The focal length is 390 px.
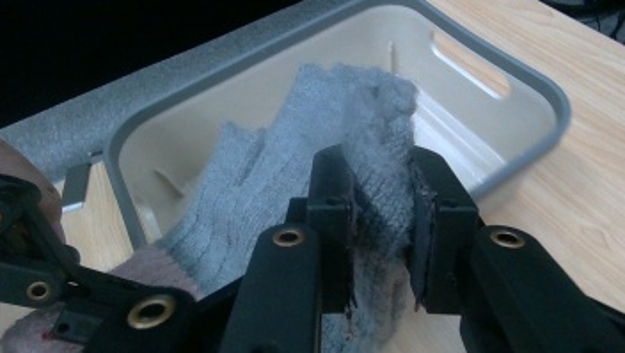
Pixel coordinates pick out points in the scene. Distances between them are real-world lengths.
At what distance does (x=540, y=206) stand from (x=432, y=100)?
0.429ft

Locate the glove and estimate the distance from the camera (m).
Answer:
(379, 206), 0.090 m

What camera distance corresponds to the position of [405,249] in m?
0.088

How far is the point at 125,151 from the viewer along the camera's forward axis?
0.915 ft

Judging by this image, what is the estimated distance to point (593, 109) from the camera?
0.321m

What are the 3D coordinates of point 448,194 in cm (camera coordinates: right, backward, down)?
(2.8, -7.8, 0.4)

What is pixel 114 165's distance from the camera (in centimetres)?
26.1

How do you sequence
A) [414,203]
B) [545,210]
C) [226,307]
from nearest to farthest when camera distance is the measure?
1. [226,307]
2. [414,203]
3. [545,210]

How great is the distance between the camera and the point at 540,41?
37.6 cm

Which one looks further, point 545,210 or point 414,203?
point 545,210

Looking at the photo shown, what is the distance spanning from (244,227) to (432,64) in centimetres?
25.1

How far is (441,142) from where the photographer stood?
324 mm

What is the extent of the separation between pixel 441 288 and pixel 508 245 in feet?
0.059

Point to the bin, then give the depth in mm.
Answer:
(531, 98), 249 mm

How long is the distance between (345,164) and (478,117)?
0.252m

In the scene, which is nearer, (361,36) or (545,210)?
(545,210)

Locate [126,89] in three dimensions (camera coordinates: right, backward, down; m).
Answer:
(-0.654, -1.394, -0.309)

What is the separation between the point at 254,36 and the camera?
144.6cm

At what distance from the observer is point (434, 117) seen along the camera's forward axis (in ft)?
1.116
